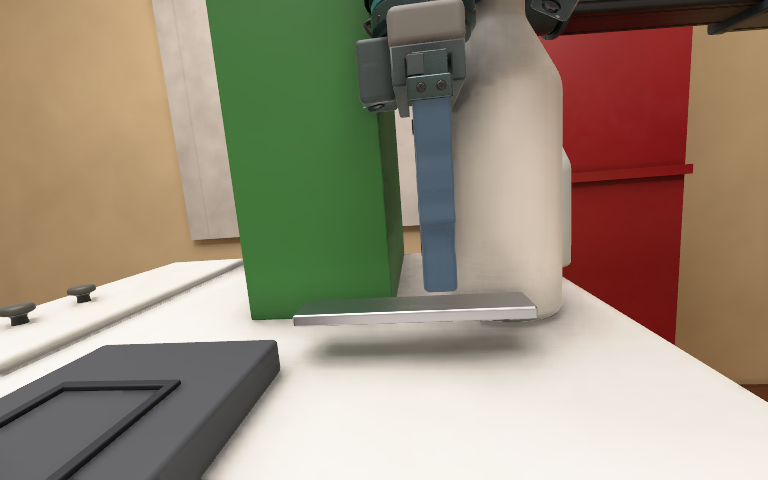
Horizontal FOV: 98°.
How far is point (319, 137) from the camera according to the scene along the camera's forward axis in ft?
0.885

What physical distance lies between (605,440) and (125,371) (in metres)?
0.235

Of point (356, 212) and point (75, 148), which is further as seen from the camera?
point (75, 148)

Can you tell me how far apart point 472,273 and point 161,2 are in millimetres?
1655

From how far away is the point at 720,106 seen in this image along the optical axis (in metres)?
1.170

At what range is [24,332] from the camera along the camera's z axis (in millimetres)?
283

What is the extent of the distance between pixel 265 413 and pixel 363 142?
0.198m

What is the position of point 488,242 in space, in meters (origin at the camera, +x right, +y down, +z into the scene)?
(0.077, 0.002, 0.246)

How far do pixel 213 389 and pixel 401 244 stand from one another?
34.4cm

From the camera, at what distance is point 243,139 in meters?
0.276

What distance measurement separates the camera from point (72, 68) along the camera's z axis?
1.374m

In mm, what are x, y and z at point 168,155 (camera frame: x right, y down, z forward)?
(-903, -354, 1393)

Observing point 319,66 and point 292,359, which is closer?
point 292,359

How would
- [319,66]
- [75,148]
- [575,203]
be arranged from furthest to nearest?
[75,148], [575,203], [319,66]

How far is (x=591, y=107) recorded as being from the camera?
767mm

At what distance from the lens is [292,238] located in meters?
0.285

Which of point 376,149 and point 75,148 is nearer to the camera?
point 376,149

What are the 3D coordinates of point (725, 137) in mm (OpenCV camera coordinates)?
(1217, -365, 1184)

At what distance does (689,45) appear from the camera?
72.9 cm

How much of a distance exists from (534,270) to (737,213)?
1541 mm

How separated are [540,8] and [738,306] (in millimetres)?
1699

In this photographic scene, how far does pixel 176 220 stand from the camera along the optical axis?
143.6 cm

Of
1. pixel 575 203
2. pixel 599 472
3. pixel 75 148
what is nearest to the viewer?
pixel 599 472
